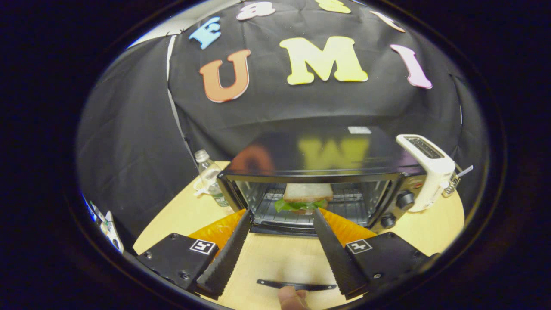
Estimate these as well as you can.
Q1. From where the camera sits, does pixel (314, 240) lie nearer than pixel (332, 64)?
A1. yes

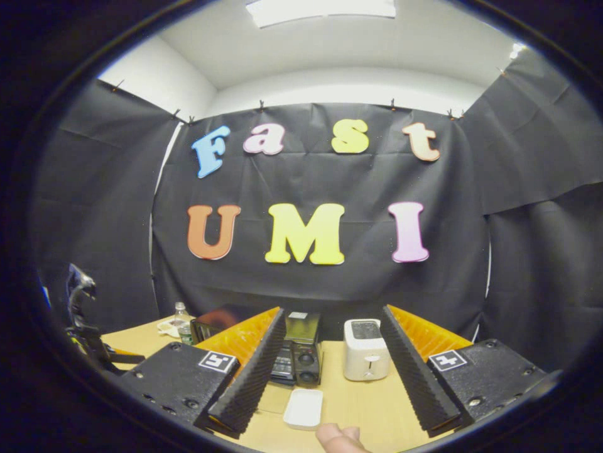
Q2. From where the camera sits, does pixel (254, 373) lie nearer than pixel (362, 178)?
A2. yes

